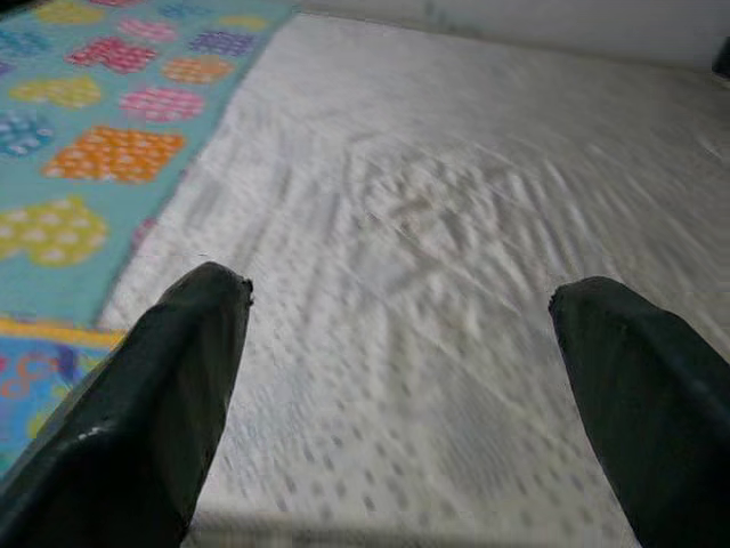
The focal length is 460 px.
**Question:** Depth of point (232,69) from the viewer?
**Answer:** That's 89.3cm.

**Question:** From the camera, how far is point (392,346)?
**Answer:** Its depth is about 41.9cm.

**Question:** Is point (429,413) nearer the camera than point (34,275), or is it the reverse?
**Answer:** Point (429,413), it seems.

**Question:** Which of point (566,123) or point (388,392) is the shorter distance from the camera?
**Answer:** The nearer one is point (388,392).

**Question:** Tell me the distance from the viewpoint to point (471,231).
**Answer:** Roughly 57.5cm from the viewpoint.

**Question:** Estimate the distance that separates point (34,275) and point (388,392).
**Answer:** My estimate is 34.2cm.

